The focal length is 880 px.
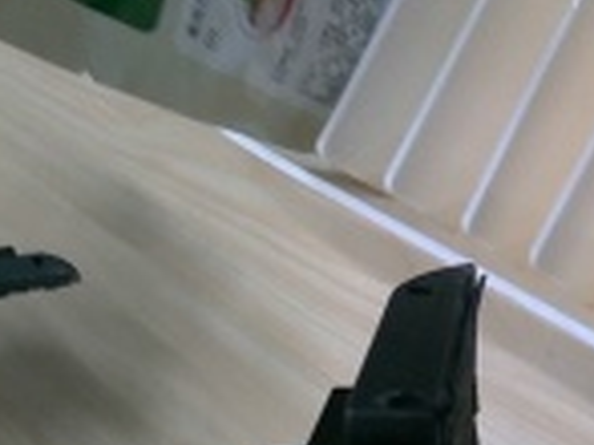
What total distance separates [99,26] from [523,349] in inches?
5.97

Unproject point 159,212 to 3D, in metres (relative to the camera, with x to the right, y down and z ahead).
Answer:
(-0.050, -0.003, 0.360)

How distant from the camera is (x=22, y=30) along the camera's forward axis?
0.16 m

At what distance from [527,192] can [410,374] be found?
147 millimetres

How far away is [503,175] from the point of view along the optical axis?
20.9 centimetres

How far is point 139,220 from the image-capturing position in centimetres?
36.6

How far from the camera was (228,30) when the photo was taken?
7.93 inches

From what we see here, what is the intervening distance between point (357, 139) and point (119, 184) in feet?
0.53

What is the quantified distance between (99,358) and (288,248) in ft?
0.31

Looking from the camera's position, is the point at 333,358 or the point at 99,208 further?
the point at 99,208

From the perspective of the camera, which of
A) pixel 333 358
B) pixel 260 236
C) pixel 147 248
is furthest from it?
pixel 147 248

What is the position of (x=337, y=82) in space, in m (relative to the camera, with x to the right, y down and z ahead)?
(0.011, -0.037, 0.238)

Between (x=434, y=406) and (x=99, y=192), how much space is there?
324mm

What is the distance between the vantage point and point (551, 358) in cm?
25.3

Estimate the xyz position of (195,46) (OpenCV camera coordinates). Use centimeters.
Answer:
(-2.0, -3.7, 19.7)

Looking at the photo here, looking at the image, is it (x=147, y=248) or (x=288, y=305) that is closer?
(x=288, y=305)

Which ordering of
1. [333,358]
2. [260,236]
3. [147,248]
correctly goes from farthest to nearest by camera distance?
[147,248]
[260,236]
[333,358]

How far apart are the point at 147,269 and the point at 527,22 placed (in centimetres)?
18.7

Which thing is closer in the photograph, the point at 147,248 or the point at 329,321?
the point at 329,321

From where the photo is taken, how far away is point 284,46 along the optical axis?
218mm

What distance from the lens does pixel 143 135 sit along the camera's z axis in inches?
14.71

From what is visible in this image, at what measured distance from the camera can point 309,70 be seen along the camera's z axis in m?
0.23

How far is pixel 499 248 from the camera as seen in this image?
220mm
